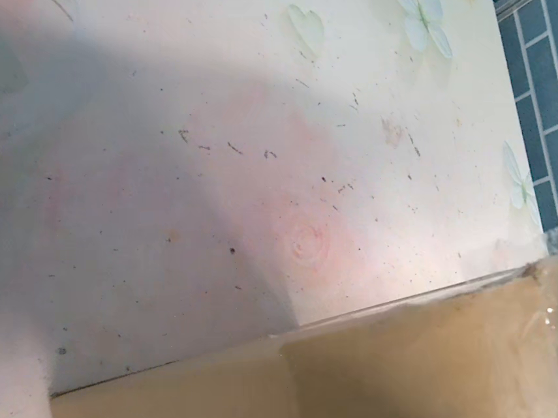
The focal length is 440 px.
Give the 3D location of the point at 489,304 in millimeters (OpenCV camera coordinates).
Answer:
(42, 18, 81)

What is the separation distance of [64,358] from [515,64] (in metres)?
0.718

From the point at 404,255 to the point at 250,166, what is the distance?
0.496ft

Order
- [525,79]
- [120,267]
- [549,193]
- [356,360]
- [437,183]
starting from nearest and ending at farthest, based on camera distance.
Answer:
[356,360], [120,267], [437,183], [549,193], [525,79]

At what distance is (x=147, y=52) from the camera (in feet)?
0.907

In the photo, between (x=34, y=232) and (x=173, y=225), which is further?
(x=173, y=225)

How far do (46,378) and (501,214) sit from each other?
0.474 meters

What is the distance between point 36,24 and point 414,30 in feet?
1.136

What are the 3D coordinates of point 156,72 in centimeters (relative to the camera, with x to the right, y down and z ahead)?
(-6.2, -6.5, 27.6)

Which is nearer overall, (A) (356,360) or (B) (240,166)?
(A) (356,360)

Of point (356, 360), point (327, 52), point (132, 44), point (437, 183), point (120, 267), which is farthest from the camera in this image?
point (437, 183)

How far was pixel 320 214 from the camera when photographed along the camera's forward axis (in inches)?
12.46

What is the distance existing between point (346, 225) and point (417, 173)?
0.118 metres

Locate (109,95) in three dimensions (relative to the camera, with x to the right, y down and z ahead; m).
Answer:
(-0.080, -0.049, 0.256)

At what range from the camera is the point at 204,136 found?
0.281m

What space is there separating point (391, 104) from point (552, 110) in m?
0.381

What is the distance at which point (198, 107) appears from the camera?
284mm

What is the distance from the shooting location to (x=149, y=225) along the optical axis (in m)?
0.243

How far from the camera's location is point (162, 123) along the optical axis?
267 mm

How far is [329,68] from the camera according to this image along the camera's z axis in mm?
370

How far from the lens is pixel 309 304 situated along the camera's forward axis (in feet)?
0.938

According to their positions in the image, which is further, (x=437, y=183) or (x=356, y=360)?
(x=437, y=183)

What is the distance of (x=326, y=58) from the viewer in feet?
1.216
